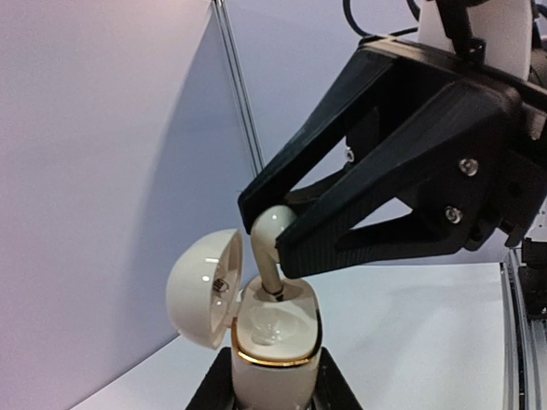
dist the earbud at <270, 243> to the white charging case at <273, 355> (centimeters):
3.1
camera-to-earbud at <270, 243> distance (centimeters):
8.8
estimated depth of the white charging case at <273, 355> (centimeters):
7.2
the spot at <430, 379> depth estimate (centimeters):
40.6
the spot at <430, 379> distance from the spot at <33, 44> (centimeters):
95.6
the spot at <499, 214> depth from viewpoint (centimeters):
10.0
more distant: the spot at <33, 44> or the spot at <313, 252>:
spot at <33, 44>
